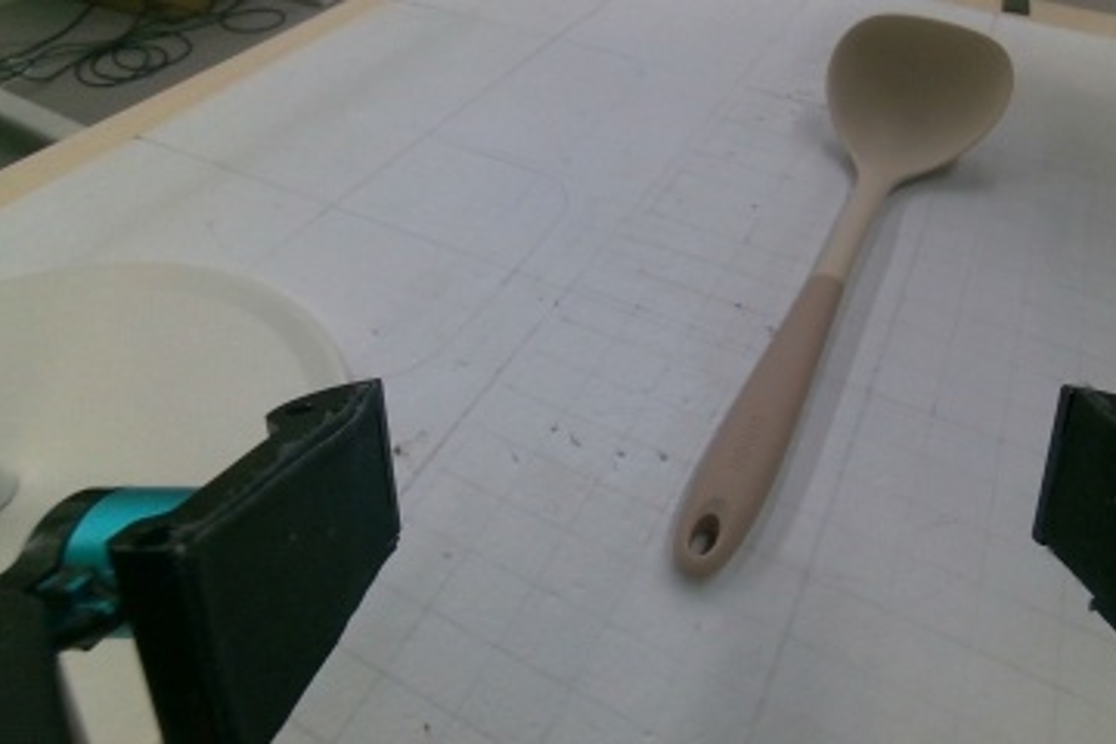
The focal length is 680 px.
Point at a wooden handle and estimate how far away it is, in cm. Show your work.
Position in the image: (742, 460)
Opposite edges: (732, 409), (788, 437)
Size in the image = √((788 − 732)² + (437 − 409)²) = 63 px
Actual size ≈ 2.0 cm
Distance from the camera = focal length × actual size ÷ size in the image = 680 × 2.0 ÷ 63 = 21.6 cm
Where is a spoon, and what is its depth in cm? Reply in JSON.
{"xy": [919, 75], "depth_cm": 33.6}
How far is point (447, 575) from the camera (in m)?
0.203
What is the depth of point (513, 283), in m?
0.287
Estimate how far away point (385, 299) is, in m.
0.278
